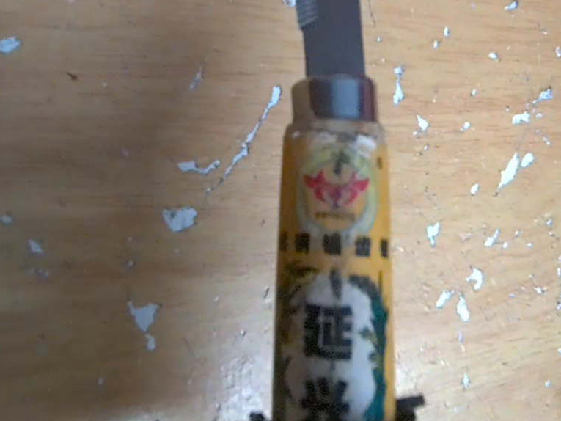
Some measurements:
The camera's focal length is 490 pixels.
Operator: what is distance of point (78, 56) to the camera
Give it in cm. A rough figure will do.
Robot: 13 centimeters or so.
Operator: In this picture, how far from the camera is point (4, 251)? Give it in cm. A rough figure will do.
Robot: 13 centimeters, roughly.
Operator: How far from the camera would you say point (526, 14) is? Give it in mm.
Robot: Depth: 179 millimeters.
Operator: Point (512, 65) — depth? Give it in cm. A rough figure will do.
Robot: Around 18 centimeters.
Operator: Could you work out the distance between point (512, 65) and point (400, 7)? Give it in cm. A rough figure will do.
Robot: Looks like 5 centimeters.
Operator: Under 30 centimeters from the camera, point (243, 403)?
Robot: Yes
